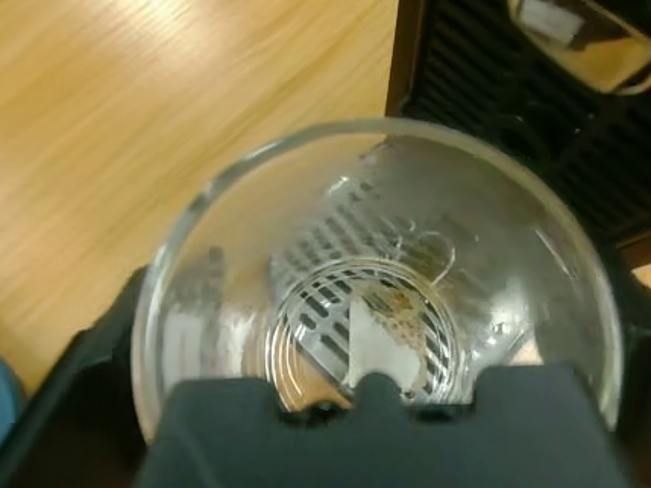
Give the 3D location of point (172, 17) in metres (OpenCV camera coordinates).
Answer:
(-0.067, -0.100, 0.215)

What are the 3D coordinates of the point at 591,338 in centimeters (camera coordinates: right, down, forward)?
(5.2, 1.9, 8.3)

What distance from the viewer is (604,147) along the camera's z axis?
8.7cm

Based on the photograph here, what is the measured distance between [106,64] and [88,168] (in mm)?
49

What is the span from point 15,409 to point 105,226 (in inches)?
2.82

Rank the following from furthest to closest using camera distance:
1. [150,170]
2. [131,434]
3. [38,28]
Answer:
1. [38,28]
2. [150,170]
3. [131,434]

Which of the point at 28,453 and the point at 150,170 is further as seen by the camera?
the point at 150,170

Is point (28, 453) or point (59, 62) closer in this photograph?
point (28, 453)

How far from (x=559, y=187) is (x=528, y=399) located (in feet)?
0.239

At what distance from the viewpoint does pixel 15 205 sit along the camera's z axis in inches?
7.40

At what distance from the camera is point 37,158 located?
194 millimetres

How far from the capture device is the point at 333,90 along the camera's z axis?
8.05 inches

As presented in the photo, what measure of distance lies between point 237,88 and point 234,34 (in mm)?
28

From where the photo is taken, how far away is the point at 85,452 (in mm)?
78

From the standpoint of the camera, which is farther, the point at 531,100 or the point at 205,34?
the point at 205,34

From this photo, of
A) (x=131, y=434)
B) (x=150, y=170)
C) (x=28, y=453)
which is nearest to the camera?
(x=28, y=453)

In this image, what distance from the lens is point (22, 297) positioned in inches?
6.95

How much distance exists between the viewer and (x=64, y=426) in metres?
0.074

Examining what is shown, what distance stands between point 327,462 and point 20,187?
0.193 meters

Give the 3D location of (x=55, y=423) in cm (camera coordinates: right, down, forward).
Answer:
(-4.2, 2.8, 7.2)

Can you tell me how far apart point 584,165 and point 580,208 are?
0.015 metres

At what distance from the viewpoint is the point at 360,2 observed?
21.9 centimetres

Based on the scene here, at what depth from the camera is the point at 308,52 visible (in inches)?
8.28
